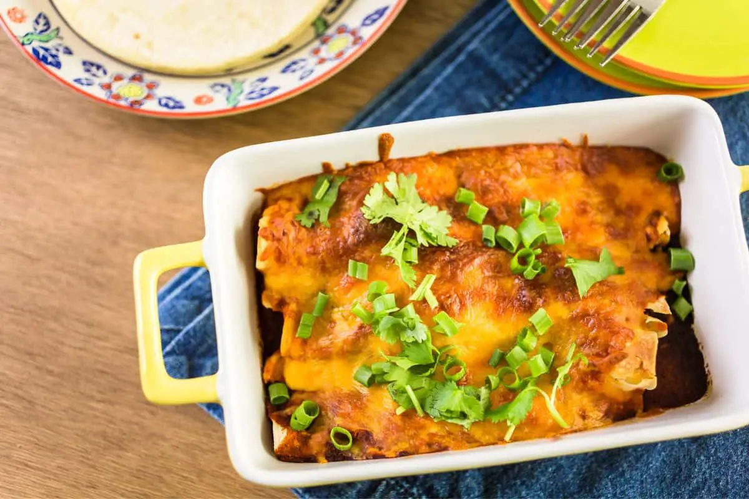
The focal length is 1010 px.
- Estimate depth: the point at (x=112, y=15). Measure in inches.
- About 19.6 inches
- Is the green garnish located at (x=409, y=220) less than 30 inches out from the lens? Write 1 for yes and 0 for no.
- 1
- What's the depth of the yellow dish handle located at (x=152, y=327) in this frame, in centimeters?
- About 43.2 centimeters
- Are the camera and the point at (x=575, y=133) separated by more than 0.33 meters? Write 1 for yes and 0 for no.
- 1
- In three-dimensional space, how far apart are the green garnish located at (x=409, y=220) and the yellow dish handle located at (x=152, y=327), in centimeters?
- About 12.0 centimeters
